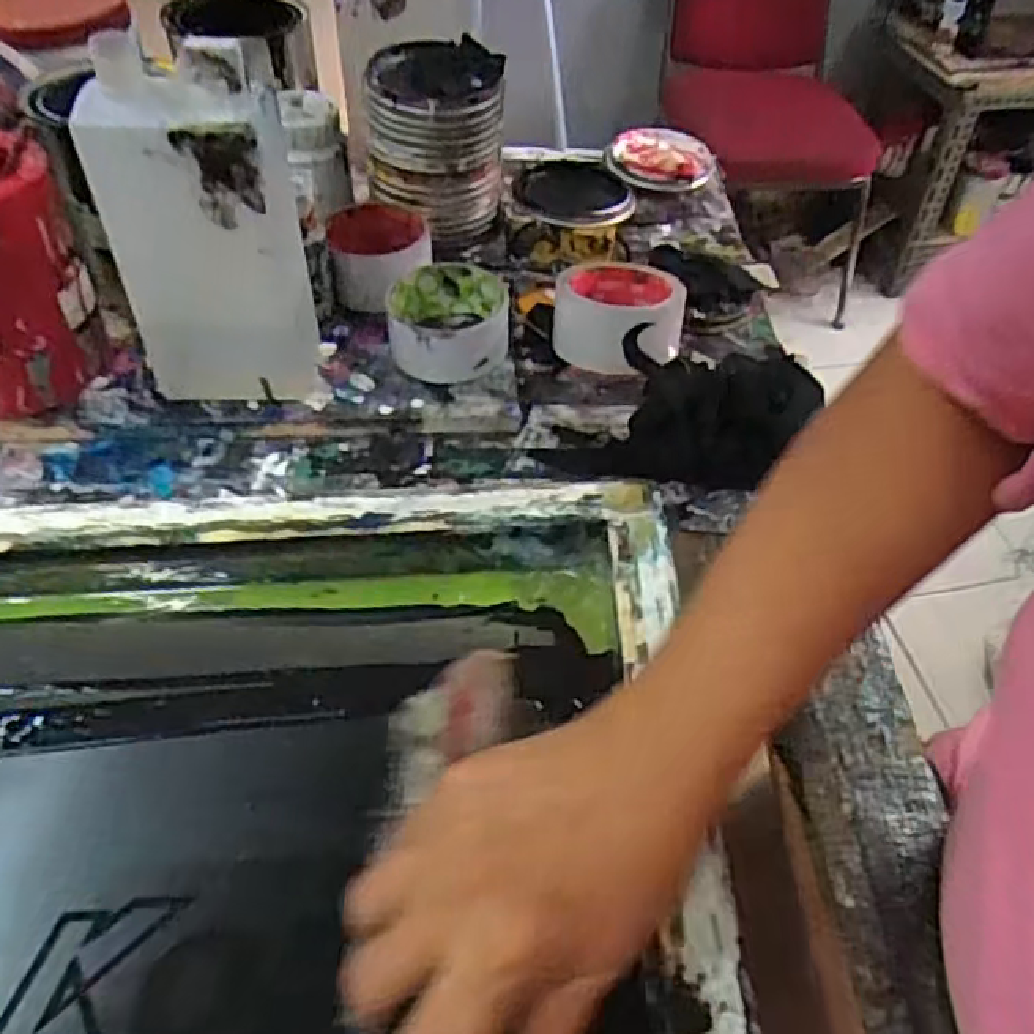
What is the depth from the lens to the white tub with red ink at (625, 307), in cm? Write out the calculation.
Opposite edges: (552, 319), (683, 319)
Real span parallel to the image plane ≈ 9.5 cm
Span in pixels = 683 - 552 = 131 px
Focal length ≈ 910 px
Depth = focal length × real span / span in pixels = 910 × 9.5 / 131 = 66.0 cm
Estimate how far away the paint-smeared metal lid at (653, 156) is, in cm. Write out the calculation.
Opposite edges: (605, 159), (715, 159)
Real span parallel to the image plane ≈ 10.8 cm
Span in pixels = 715 - 605 = 110 px
Depth = focal length × real span / span in pixels = 910 × 10.8 / 110 = 89.3 cm
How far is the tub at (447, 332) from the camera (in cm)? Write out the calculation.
Opposite edges: (447, 262), (447, 386)
Real span parallel to the image plane ≈ 8.8 cm
Span in pixels = 386 - 262 = 124 px
Depth = focal length × real span / span in pixels = 910 × 8.8 / 124 = 64.6 cm
